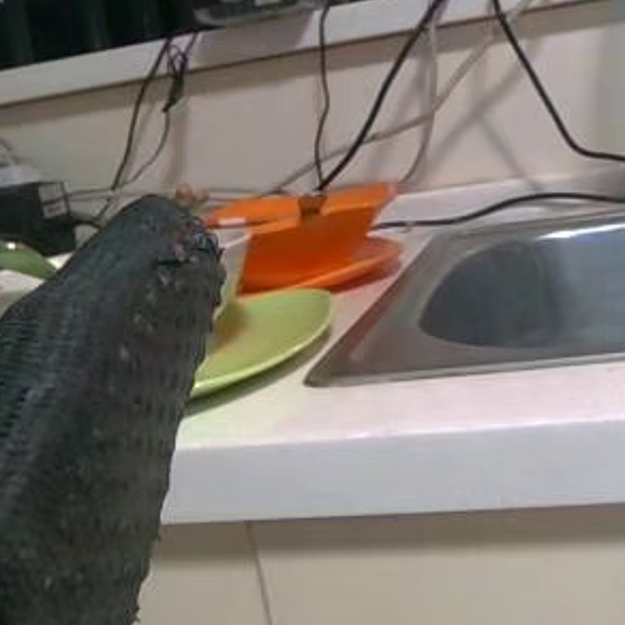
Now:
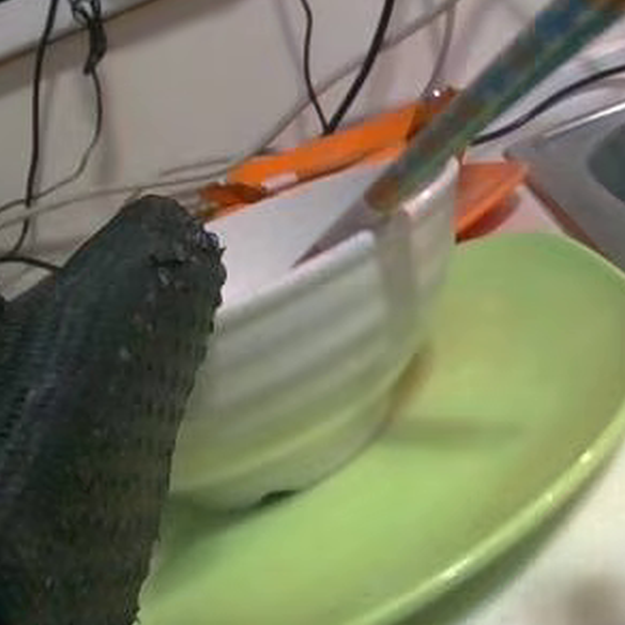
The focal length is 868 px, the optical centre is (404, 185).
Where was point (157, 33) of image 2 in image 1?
[227, 89]
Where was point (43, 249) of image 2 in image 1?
hidden
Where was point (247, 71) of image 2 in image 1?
[282, 131]
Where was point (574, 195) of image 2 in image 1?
[413, 282]
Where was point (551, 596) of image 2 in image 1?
hidden
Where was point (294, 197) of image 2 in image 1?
hidden
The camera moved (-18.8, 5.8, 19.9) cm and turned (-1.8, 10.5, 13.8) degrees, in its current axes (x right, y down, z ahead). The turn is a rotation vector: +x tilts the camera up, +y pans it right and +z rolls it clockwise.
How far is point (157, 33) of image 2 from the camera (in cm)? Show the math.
Same point in image 1: (227, 89)
Lens distortion: small
Corrected for the turn = (227, 89) rotated by (1.8, -10.5, -13.8) degrees = (31, 123)
Shift in x = 31 - 157 = -126 px
Pixels from centre = 31 - 404 = -373 px
Depth = (focal length · move right - pixels from centre · move ahead) / shift = (868 · (-18.8) - (-373) · 19.9) / (-126) = (-16318.4 - (-7422.7)) / (-126) = -8895.7 / (-126) = 70.6 cm
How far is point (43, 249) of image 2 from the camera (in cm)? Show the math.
Same point in image 1: hidden, so can't triangulate
Estimated depth ≈ 71.8 cm
